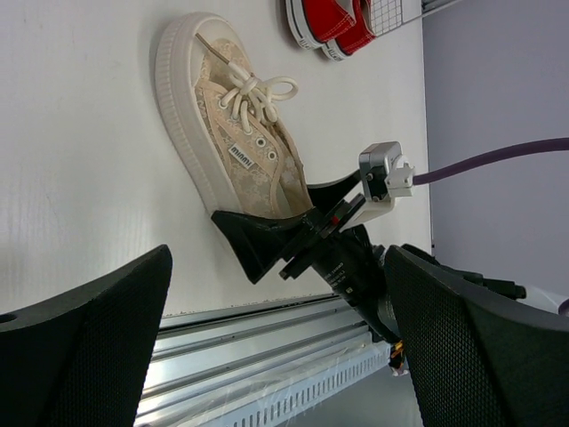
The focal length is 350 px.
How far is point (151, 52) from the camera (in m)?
0.322
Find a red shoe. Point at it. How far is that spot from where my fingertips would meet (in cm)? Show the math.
Where the fingertips would meet: at (277, 258), depth ≈ 14.9 cm
Red shoe: at (316, 21), depth ≈ 42.9 cm
Forward = object depth − fingertip depth = 42.9 − 14.9 = 28.0 cm
Right of the fingertips ≈ 4.2 cm
Down from the fingertips ≈ -25.8 cm
Straight-line distance = √(forward² + right² + down²) = √(28.0² + 4.2² + (-25.8)²) = 38.3 cm
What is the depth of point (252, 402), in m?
0.380
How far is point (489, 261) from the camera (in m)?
0.822
